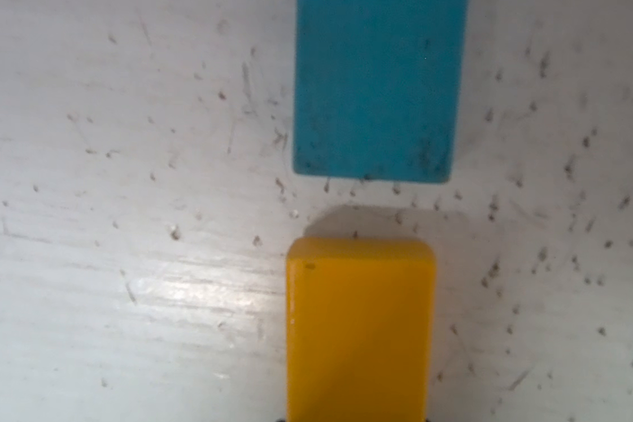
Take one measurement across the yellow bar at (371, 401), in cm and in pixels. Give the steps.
True span ~ 2.8 cm
Edges: (286, 401), (426, 402)
Span in the image = sqrt((426 - 286)**2 + (402 - 401)**2) = 140 px
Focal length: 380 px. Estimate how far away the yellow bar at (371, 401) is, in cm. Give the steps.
Distance = focal length * true span / span in the image = 380 * 2.8 / 140 = 7.6 cm
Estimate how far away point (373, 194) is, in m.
0.086
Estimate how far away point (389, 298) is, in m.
0.072
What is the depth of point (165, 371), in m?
0.096
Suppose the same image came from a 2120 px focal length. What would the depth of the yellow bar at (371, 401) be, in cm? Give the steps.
Distance = focal length * true span / span in the image = 2120 * 2.8 / 140 = 42.4 cm
